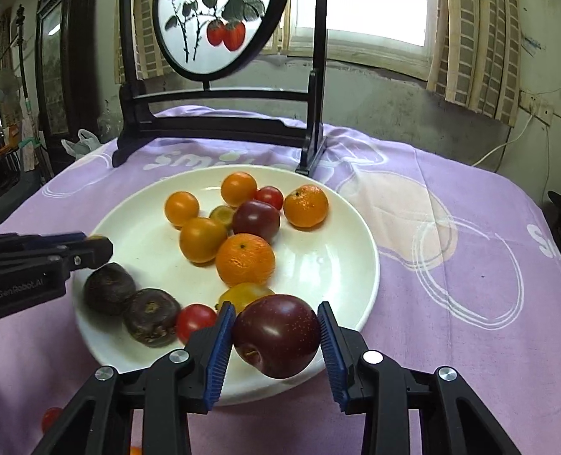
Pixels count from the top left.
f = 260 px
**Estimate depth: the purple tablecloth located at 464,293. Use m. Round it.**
0.19 m

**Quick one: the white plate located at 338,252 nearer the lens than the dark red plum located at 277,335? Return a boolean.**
False

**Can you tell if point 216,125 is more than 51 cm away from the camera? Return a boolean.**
False

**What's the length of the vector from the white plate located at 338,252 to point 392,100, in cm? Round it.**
83 cm

